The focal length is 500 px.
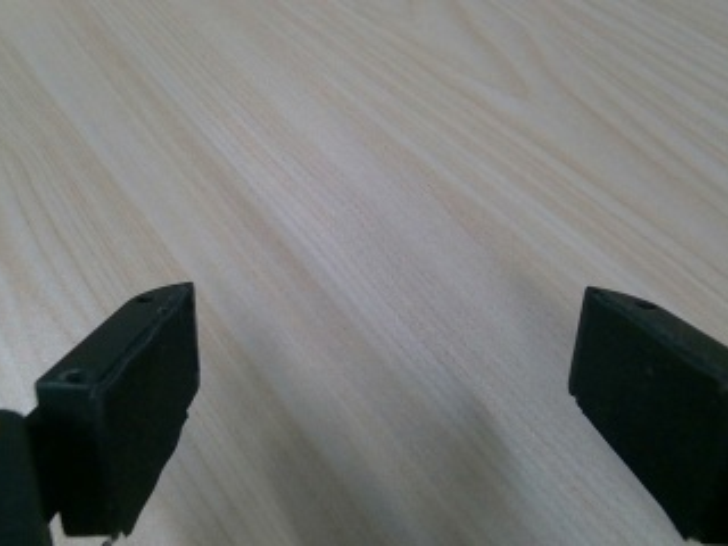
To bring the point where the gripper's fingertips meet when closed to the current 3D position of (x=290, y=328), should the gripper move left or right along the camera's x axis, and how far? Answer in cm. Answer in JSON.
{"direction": "left", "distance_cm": 2.2}

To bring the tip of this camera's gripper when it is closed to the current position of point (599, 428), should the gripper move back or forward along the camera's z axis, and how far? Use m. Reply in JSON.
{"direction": "back", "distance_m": 0.024}

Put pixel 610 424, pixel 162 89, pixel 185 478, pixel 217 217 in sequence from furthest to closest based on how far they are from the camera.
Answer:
1. pixel 162 89
2. pixel 217 217
3. pixel 185 478
4. pixel 610 424

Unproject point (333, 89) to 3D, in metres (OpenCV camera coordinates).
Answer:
(-0.011, -0.064, 0.172)

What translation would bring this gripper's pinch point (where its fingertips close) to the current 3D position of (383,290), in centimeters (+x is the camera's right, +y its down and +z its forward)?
(0.3, -0.2, 2.7)

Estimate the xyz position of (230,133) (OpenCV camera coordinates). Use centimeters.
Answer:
(-4.4, -4.6, 16.1)

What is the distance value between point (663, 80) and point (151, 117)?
0.596ft

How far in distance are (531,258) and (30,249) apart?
0.477 ft

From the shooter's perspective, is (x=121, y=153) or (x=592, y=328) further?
(x=121, y=153)

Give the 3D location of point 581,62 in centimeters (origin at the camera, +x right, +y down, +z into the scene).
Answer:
(8.0, -7.8, 18.6)

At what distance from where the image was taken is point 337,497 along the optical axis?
0.377ft

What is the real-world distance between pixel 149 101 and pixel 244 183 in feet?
0.161

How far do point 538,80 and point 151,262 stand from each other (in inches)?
5.74

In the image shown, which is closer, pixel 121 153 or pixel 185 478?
pixel 185 478

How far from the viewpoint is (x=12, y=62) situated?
0.553 ft

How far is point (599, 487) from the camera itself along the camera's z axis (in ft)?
0.394

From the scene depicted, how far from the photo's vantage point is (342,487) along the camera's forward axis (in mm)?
116

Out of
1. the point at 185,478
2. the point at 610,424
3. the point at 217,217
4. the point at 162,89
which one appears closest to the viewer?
the point at 610,424

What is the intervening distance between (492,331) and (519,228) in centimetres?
3.5

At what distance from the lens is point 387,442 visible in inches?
4.77

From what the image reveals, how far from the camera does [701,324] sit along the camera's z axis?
141 millimetres

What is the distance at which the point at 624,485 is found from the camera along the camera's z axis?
4.75 inches

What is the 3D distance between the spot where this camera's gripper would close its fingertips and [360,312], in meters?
0.024

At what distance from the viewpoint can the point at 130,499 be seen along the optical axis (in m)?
0.068

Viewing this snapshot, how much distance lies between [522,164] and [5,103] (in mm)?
174

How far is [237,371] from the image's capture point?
0.126 m

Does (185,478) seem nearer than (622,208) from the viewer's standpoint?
Yes
